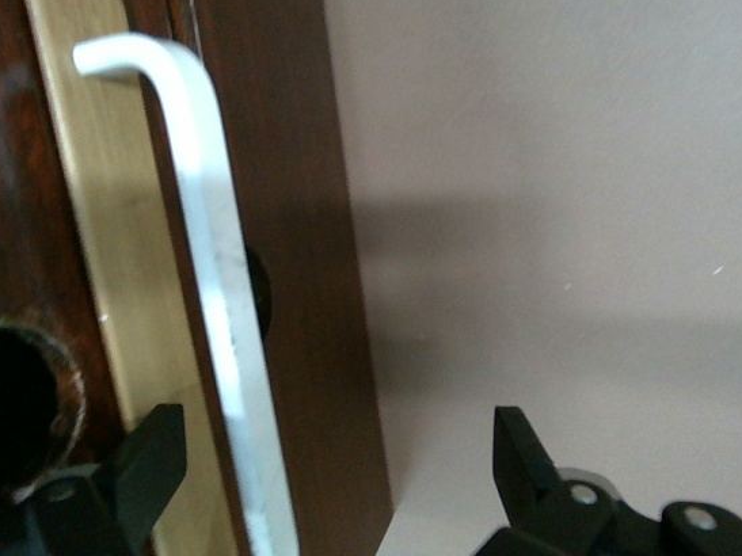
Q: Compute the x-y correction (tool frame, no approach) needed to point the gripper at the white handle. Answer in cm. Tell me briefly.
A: Move 3.5 cm to the left and 10.3 cm up.
